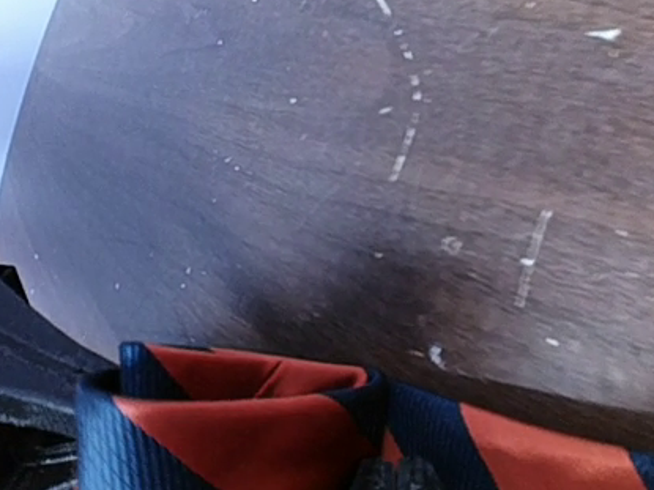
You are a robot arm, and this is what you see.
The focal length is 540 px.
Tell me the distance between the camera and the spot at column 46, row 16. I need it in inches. 16.6
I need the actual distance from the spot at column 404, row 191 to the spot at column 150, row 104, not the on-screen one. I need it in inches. 5.6
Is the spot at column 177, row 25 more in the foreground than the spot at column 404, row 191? no
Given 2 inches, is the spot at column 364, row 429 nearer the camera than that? no
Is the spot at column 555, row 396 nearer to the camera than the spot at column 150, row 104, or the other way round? spot at column 555, row 396
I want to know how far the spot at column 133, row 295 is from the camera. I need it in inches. 7.8
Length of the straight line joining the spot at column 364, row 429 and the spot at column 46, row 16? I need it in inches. 19.1
